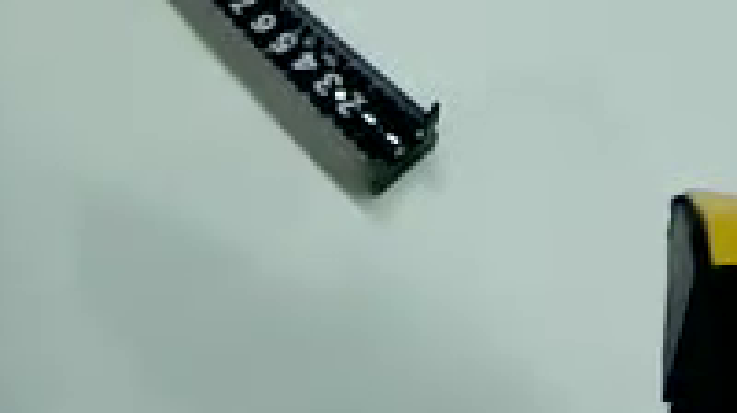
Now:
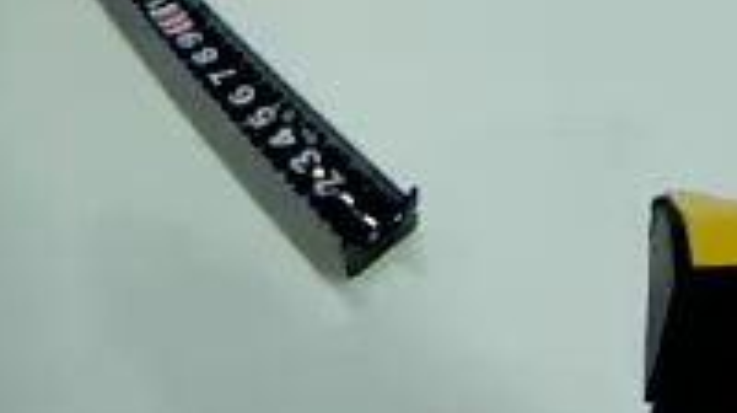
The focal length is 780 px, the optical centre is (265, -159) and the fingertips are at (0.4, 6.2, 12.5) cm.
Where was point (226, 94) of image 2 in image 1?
[248, 22]
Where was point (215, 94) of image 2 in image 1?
[237, 22]
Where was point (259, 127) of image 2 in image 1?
[282, 52]
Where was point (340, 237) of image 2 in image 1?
[366, 154]
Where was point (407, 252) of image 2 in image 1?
[428, 169]
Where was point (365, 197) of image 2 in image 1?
[387, 116]
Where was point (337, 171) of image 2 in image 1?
[359, 92]
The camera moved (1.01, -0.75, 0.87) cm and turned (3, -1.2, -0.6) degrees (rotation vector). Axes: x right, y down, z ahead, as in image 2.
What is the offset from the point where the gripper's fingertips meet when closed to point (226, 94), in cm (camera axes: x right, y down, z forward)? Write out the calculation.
In image 1: (248, 22)
Lens distortion: small
With the camera's turn undone = (248, 22) rotated by (-3, 1.2, 0.6) degrees = (262, 65)
Shift in x = 262 - 226 = 36 px
Pixels from centre = 262 - 265 = -3 px
Depth = (focal length × move right - pixels from centre × move ahead) / shift = (780 × 1.01 - (-3) × 0.87) / 36 = (787.8 - (-2.61)) / 36 = 790.41 / 36 = 22.0 cm
Right of the camera ≈ -1.1 cm
Down from the camera ≈ 7.4 cm
Offset = (right, down, depth) - fingertips = (-1.1, 7.4, 22.0) - (0.4, 6.2, 12.5) = (-1.5, 1.2, 9.5) cm
Between the fingers? no
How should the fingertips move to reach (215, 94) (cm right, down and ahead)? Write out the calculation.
In image 1: (237, 22)
Lens distortion: small
With the camera's turn undone = (237, 22) rotated by (-3, 1.2, 0.6) degrees = (251, 65)
Shift in x = 251 - 215 = 36 px
Pixels from centre = 251 - 265 = -14 px
Depth = (focal length × move right - pixels from centre × move ahead) / shift = (780 × 1.01 - (-14) × 0.87) / 36 = (787.8 - (-12.18)) / 36 = 799.98 / 36 = 22.2 cm
Right of the camera ≈ -1.5 cm
Down from the camera ≈ 7.5 cm
Offset = (right, down, depth) - fingertips = (-1.5, 7.5, 22.2) - (0.4, 6.2, 12.5) = (-1.9, 1.3, 9.7) cm
Between the fingers? no
